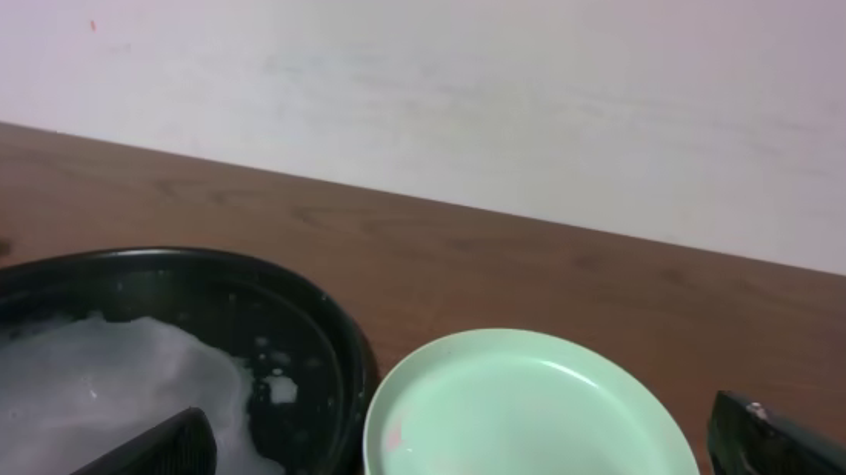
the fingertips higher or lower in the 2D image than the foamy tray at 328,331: lower
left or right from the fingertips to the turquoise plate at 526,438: right
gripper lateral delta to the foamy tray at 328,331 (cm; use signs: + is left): 9
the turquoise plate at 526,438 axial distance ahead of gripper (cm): 16
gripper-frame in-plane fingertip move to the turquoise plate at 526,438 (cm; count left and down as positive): (-5, 16)
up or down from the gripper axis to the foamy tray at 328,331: down
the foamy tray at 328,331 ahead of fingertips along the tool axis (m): 0.25
